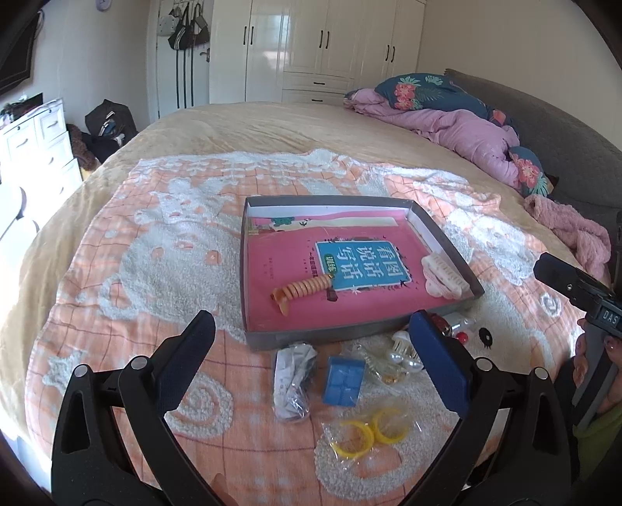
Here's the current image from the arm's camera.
Prompt: From this vantage point, how far off is the blue box seen at (343, 382)? Answer in a sentence.
Response: The blue box seen at (343, 382) appears at a camera distance of 6.9 inches.

Prompt: For the log: distance between the pink book seen at (350, 288) and the blue box seen at (343, 382)? Answer in a sentence.
Response: The straight-line distance between the pink book seen at (350, 288) and the blue box seen at (343, 382) is 5.1 inches.

Prompt: By how much does the camera's distance to the blanket seen at (136, 273) exceed its distance to the crumpled packet seen at (294, 383)? Answer in a sentence.
Response: The front-to-back separation from the crumpled packet seen at (294, 383) back to the blanket seen at (136, 273) is 3.4 inches.

Prompt: How far does the camera sit from the spot at (393, 228)? Answer in a sentence.
Response: The spot at (393, 228) lies at roughly 15.8 inches from the camera.

